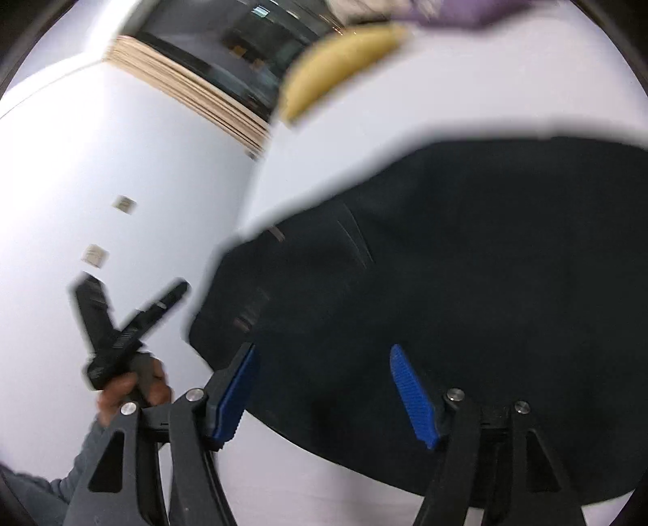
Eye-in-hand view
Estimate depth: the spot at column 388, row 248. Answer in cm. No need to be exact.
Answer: About 18 centimetres.
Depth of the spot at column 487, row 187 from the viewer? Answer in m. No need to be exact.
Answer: About 0.14 metres.
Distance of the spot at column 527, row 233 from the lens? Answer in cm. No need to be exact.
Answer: About 11 centimetres.
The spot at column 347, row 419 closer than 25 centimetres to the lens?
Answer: Yes.
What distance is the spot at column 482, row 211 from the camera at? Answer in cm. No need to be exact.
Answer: About 14 centimetres.
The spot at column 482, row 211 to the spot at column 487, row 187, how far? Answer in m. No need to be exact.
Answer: About 0.02 metres.
